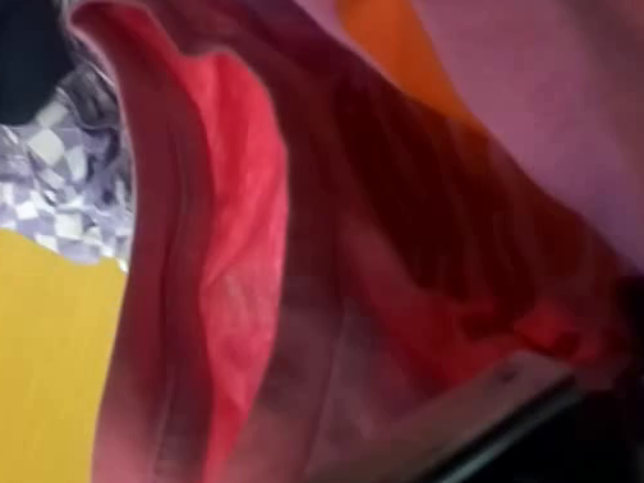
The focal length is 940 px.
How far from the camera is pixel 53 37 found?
474mm

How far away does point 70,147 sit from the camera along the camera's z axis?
48.3cm

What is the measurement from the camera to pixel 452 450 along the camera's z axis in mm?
109

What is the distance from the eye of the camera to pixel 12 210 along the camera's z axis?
1.675 feet

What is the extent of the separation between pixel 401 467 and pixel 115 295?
0.482 metres

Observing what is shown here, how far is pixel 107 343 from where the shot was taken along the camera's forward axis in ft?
1.928

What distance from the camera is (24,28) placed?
468 millimetres

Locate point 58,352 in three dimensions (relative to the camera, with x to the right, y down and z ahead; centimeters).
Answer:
(-14.9, 6.4, 58.7)

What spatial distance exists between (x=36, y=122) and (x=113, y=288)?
121 mm

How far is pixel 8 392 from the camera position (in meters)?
0.596

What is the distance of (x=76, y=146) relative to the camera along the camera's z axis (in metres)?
0.482

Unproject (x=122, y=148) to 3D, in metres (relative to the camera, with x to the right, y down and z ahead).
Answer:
(-0.096, -0.046, 0.492)

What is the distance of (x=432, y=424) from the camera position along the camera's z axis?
11.6 cm

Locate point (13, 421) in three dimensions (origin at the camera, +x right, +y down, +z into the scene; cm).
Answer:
(-17.9, 10.7, 60.7)
